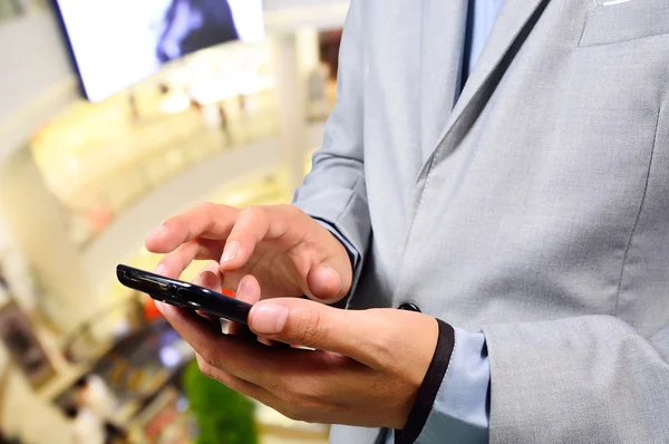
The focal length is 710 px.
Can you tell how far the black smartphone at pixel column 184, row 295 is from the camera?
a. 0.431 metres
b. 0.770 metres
a.
